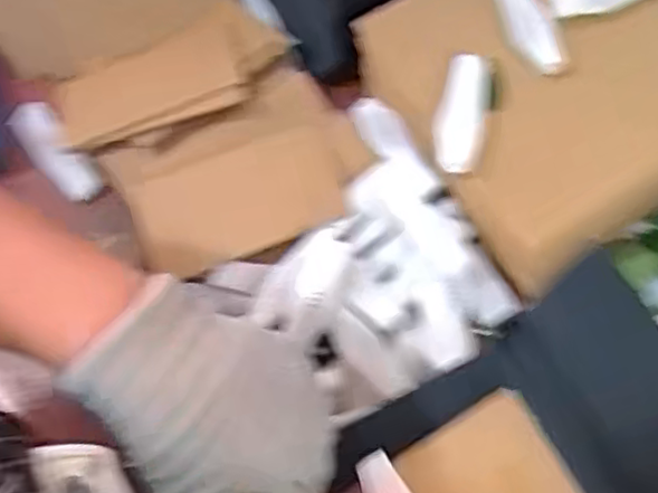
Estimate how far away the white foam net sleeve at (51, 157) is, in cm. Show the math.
Endpoints: (19, 105), (90, 201)
True size ≈ 9.1 cm
Apparent size = √((90 − 19)² + (201 − 105)²) = 119 px
Focal length ≈ 730 px
Distance from the camera = focal length × true size ÷ apparent size = 730 × 9.1 ÷ 119 = 55.8 cm
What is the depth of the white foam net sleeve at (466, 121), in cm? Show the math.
Endpoints: (475, 54), (450, 175)
True size ≈ 8.3 cm
Apparent size = √((475 − 450)² + (175 − 54)²) = 124 px
Distance from the camera = focal length × true size ÷ apparent size = 730 × 8.3 ÷ 124 = 48.9 cm
